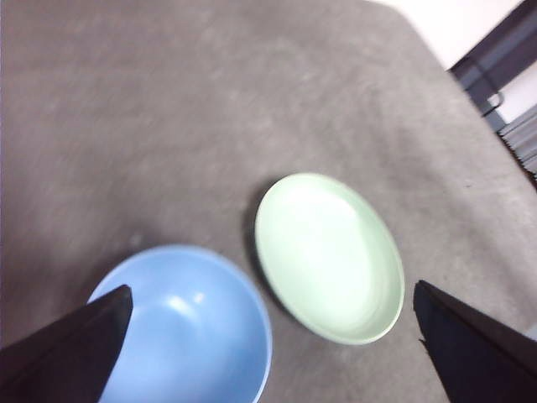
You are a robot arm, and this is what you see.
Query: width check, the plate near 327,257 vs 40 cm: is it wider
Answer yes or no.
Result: no
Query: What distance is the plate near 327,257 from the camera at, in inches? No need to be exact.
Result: approx. 17 in
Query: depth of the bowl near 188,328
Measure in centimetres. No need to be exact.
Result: approx. 32 cm
